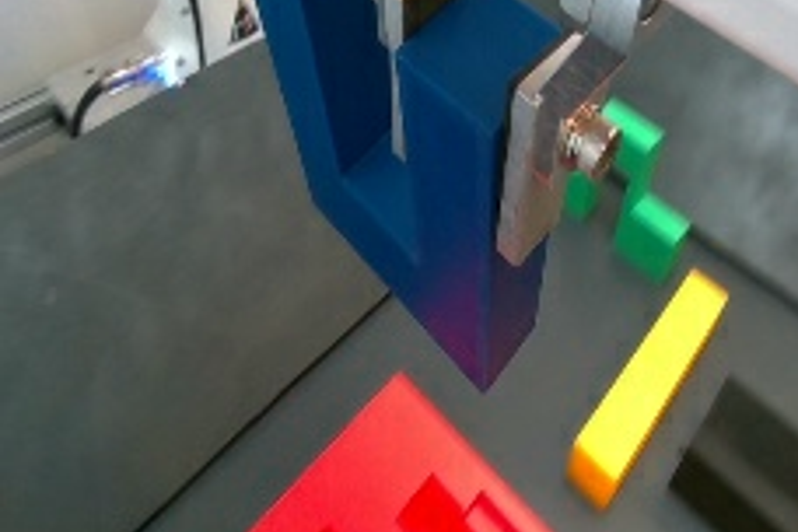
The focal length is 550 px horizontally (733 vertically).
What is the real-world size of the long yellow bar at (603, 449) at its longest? Taking its longest dimension, the long yellow bar at (603, 449) measures about 8.1 inches.
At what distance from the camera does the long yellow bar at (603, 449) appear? The long yellow bar at (603, 449) sits 16.3 inches from the camera.
